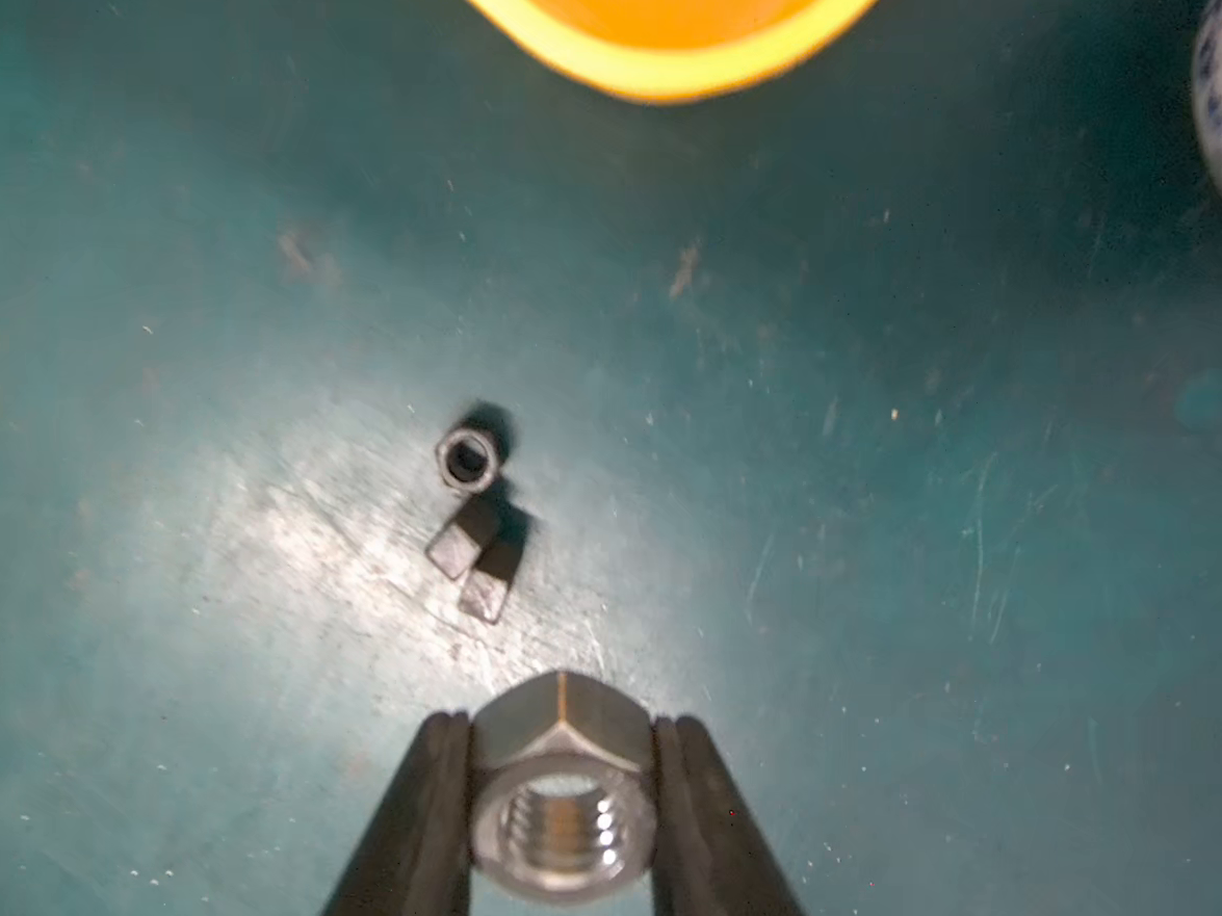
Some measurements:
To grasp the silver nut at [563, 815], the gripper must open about 2.1 centimetres.
